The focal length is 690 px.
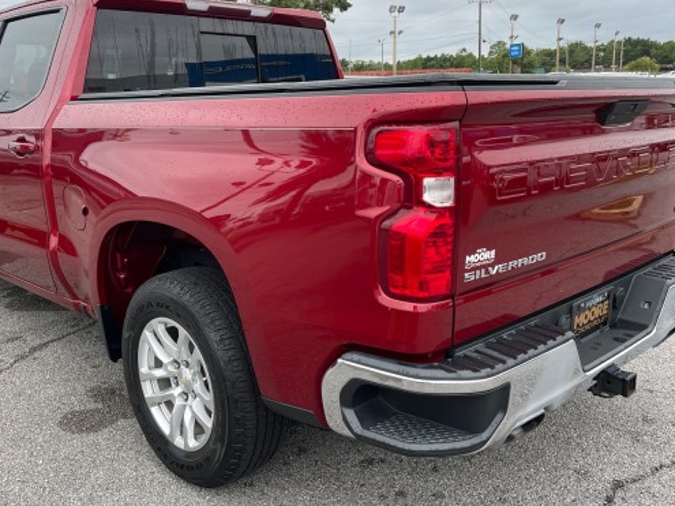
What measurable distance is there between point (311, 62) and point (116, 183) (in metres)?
2.02

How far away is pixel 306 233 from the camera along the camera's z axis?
6.57 feet

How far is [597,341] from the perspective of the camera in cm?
259

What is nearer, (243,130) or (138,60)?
(243,130)

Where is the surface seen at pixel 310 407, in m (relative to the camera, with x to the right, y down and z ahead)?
(-0.09, 0.48, 2.16)

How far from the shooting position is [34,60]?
3.33 metres

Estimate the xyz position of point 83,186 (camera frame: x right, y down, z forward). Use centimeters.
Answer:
(-105, -28, 281)

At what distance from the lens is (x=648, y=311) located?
276 centimetres

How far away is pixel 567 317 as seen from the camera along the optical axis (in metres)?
2.45

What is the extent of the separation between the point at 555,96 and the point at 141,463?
2101 millimetres

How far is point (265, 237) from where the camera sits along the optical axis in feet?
6.89

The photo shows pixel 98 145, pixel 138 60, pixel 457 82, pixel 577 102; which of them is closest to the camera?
pixel 457 82

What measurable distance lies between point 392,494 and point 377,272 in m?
1.13

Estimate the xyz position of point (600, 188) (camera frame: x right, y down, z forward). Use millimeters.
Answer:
(889, -217, 2393)

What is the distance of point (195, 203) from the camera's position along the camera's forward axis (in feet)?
7.48

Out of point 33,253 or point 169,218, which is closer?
point 169,218

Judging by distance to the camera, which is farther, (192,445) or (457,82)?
(192,445)

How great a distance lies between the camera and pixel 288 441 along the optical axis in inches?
118

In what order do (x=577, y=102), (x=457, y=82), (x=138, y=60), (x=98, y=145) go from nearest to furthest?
(x=457, y=82), (x=577, y=102), (x=98, y=145), (x=138, y=60)

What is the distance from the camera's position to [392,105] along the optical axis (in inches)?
72.2

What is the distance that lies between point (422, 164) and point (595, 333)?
1.24 m

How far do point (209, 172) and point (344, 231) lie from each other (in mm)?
587

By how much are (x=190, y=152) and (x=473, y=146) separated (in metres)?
0.97
